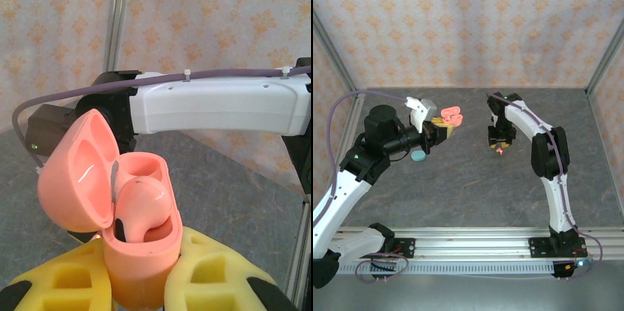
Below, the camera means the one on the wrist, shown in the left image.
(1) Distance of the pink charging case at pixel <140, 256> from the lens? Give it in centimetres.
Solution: 6.1 cm
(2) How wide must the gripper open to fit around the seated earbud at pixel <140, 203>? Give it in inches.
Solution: 0.6 in
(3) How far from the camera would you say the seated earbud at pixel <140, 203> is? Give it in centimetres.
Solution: 6.6 cm
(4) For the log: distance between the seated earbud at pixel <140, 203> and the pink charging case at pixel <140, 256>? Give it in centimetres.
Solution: 1.2 cm
